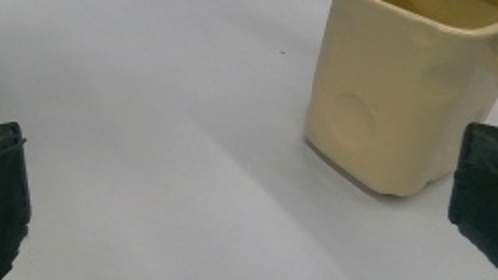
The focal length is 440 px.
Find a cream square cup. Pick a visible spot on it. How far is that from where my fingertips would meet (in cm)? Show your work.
Where the fingertips would meet: at (235, 141), depth ≈ 11.2 cm
Cream square cup: at (421, 51), depth ≈ 19.5 cm
Forward = object depth − fingertip depth = 19.5 − 11.2 = 8.3 cm
Right of the fingertips ≈ 9.1 cm
Down from the fingertips ≈ -3.5 cm
Distance = √(forward² + right² + down²) = √(8.3² + 9.1² + (-3.5)²) = 12.8 cm
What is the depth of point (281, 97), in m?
0.33
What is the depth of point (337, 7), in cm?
22.9
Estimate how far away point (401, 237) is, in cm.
22.9
